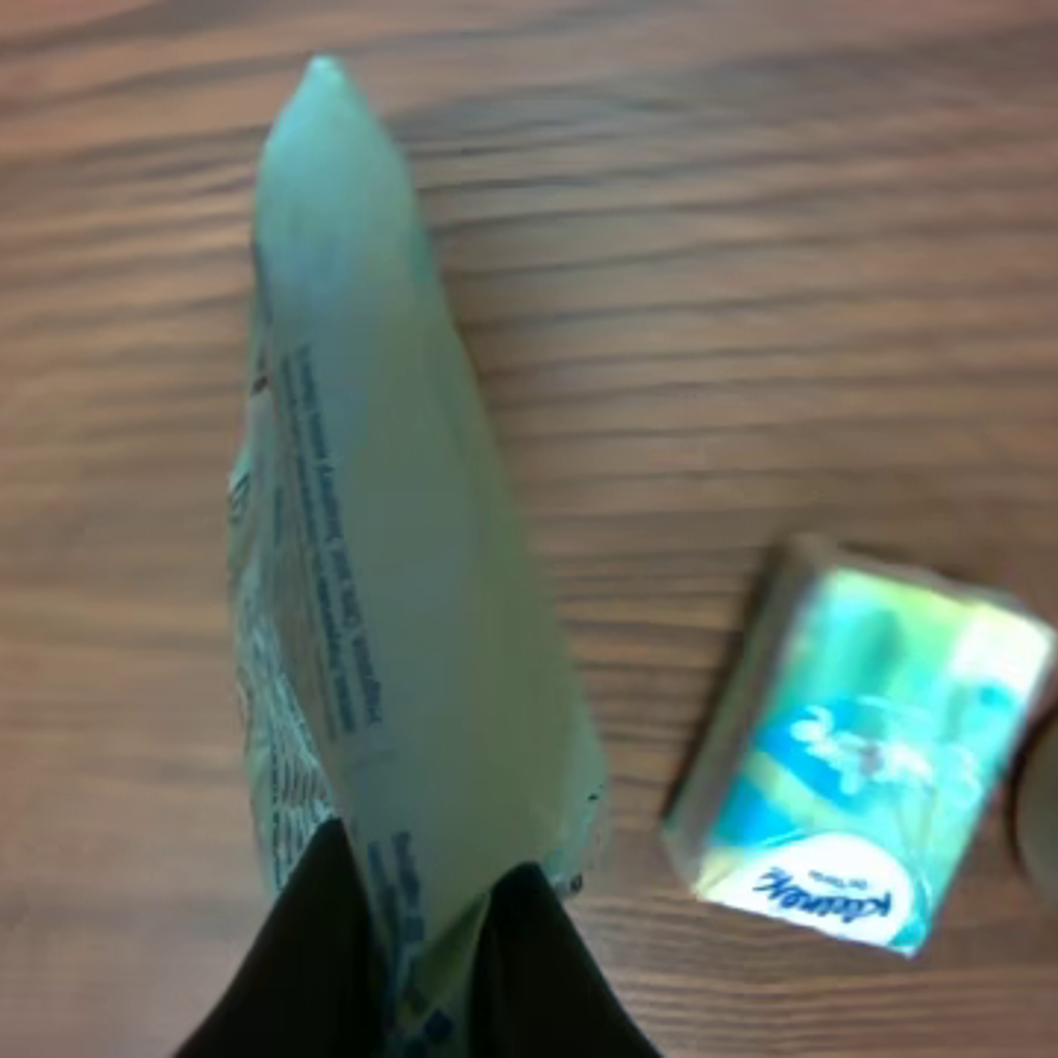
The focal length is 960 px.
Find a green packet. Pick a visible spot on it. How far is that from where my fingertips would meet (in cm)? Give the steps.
Where the fingertips would meet: pixel (451, 875), depth ≈ 9.5 cm
Green packet: pixel (883, 689), depth ≈ 17.7 cm
Forward = object depth − fingertip depth = 17.7 − 9.5 = 8.2 cm
Right of the fingertips ≈ 8.0 cm
Down from the fingertips ≈ -0.4 cm
Distance = √(forward² + right² + down²) = √(8.2² + 8.0² + (-0.4)²) = 11.5 cm
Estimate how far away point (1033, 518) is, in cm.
19.8
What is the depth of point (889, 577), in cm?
17.9
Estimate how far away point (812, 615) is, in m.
0.18
